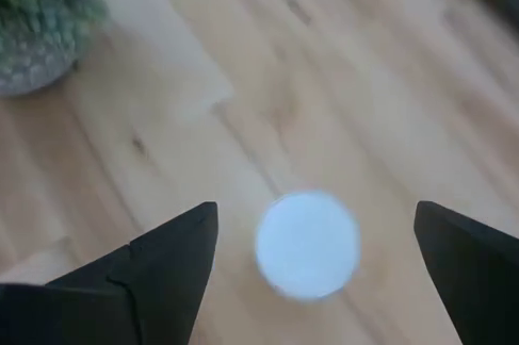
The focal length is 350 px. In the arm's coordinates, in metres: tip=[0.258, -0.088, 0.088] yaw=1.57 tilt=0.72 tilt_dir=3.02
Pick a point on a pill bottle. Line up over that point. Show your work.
Pill bottle: pixel (306, 245)
Where the gripper would land: (300, 229)
Error right in the picture ≈ 0.003 m
Error up in the picture ≈ -0.006 m
Picture right, in the arm's axes = (cos(yaw), sin(yaw)) = (cos(1.57), sin(1.57)) = (0.001, 1.000)
Picture up, in the arm's axes = (-sin(yaw), cos(yaw)) = (-1.000, 0.001)
Move = error right · picture right + error up · picture up = 0.003 · (0.001, 1.000) + (-0.006) · (-1.000, 0.001) = (0.006, 0.003) m
New position = tip + move = (0.258, -0.088) + (0.006, 0.003) = (0.264, -0.085) m
Length of the move = √(0.006² + 0.003²) = 0.007 m
Already lined up (within 0.02 m)? 0.007 < 0.02, so yes
